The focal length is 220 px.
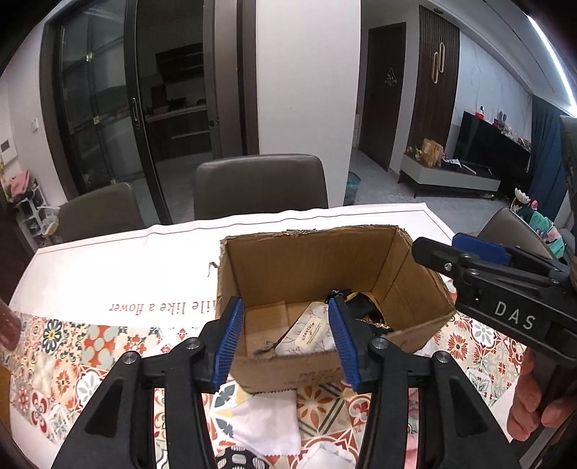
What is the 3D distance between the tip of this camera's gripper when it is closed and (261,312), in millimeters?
220

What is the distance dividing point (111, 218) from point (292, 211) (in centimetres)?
54.4

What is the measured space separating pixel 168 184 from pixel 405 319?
2658mm

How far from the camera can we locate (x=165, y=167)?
2.67 meters

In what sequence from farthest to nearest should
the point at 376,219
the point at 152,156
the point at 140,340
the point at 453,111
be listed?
the point at 453,111
the point at 152,156
the point at 376,219
the point at 140,340

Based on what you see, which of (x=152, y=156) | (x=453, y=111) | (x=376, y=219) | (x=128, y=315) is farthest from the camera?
(x=453, y=111)

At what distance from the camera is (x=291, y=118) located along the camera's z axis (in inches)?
44.38

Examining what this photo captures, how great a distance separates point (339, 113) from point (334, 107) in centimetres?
4.6

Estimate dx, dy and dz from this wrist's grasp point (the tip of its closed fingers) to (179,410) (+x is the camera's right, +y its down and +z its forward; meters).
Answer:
(-0.032, 0.014, -0.084)

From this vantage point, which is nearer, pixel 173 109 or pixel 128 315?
pixel 128 315

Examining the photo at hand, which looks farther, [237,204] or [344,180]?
[344,180]

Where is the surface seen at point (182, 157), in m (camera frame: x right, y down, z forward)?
(-1.545, -1.312, 2.873)

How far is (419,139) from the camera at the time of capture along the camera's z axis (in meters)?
2.02

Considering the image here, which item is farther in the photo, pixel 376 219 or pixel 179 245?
pixel 376 219

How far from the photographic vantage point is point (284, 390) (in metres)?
0.24

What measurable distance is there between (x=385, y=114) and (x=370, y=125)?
0.43m

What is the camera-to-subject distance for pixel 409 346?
0.19 metres

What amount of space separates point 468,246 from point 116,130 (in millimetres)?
1723

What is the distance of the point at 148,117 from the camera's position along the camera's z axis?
7.715 feet

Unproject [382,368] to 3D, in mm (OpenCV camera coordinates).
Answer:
(35, 44, 66)

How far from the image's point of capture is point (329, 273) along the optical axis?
1.031 feet

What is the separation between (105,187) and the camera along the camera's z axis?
1.619 ft

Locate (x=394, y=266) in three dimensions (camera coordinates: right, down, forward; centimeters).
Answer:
(15.6, 3.0, 29.3)

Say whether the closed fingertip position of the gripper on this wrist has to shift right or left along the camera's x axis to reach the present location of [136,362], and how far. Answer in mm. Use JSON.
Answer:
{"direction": "left", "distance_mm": 56}

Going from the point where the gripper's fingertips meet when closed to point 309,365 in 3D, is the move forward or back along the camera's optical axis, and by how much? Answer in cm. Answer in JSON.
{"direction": "forward", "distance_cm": 3.8}

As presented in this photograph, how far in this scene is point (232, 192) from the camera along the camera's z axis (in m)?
0.58

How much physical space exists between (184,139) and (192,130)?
0.17m
